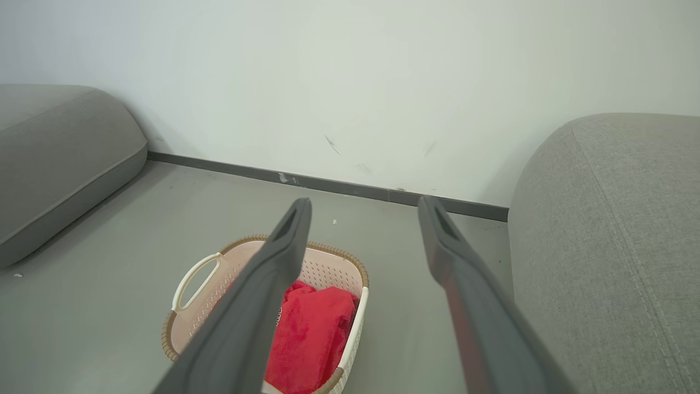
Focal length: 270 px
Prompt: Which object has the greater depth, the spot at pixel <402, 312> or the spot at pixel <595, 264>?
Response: The spot at pixel <402, 312> is further away.

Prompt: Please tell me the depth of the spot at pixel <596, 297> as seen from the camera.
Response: Estimated at 22.8cm.

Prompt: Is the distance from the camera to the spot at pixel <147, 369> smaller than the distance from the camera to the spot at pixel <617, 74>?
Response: no

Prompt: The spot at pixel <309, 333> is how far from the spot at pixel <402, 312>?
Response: 20.1cm or so.

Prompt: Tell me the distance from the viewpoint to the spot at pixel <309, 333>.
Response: Approximately 42.8cm.

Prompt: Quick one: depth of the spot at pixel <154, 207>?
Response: I'd estimate 86.2cm.

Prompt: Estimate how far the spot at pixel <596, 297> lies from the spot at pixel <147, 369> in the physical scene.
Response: 70.1cm or so.

